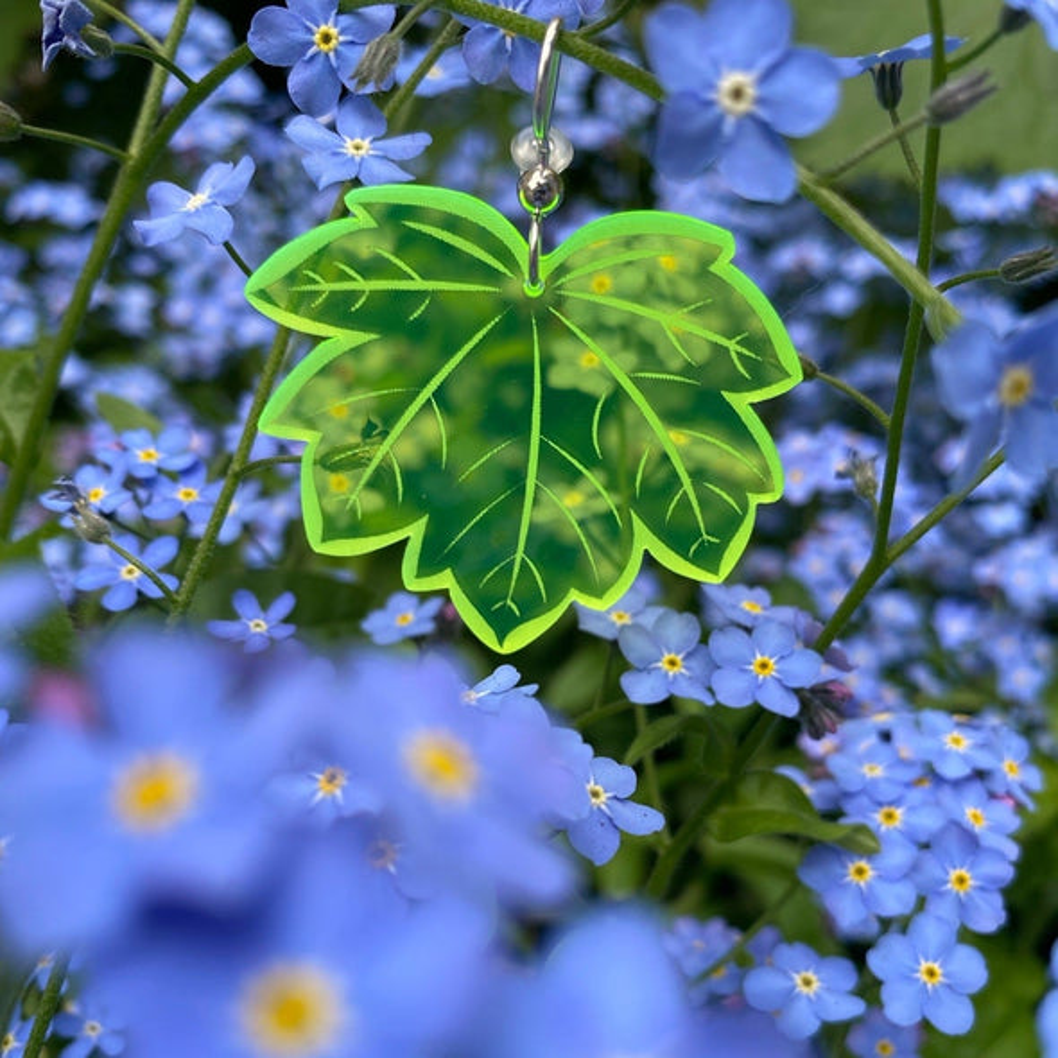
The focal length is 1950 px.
### Is it the case that the green acrylic leaf earring at (526, 393) lies farther from the camera than the spot at pixel (526, 886)?
A) Yes B) No
A

### What's the camera depth reading for the blurred blue flower at (354, 146)?
A) 11.7 centimeters B) 7.2 centimeters
A

### In this picture, how far from the camera is the silver ear wire hook at (540, 151)?
A) 24.1 centimeters B) 11.7 centimeters
B

